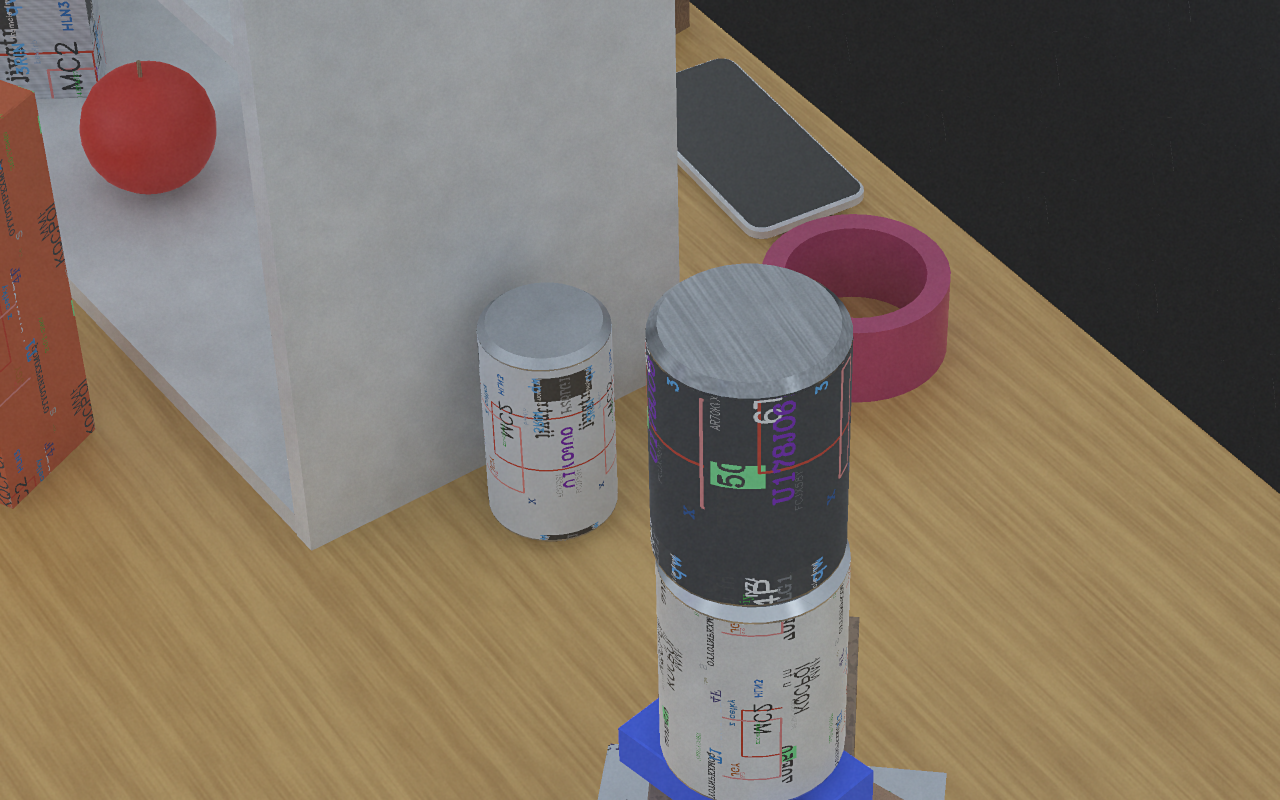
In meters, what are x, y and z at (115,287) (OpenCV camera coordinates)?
(-0.289, -0.062, 1.738)

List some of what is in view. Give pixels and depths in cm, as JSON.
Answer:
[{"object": "can", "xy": [749, 433], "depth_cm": 110.6}]

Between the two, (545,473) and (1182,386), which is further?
(1182,386)

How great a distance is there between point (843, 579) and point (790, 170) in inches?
26.02

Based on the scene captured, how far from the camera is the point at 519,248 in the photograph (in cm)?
157.0

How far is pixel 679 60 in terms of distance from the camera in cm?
191.3

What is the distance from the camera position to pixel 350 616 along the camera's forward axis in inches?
61.47

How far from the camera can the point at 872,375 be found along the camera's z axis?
5.452 ft

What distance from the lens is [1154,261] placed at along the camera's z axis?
2127mm

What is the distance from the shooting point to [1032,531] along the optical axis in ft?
5.238

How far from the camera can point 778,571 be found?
45.39 inches

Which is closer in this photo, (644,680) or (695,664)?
(695,664)

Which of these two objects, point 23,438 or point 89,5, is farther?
point 89,5

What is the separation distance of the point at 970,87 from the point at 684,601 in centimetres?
112.8

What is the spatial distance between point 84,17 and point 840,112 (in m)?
0.751

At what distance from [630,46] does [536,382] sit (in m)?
0.171

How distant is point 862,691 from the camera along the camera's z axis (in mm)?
1516

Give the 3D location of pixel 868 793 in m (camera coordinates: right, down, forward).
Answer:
(0.091, 0.157, 1.261)
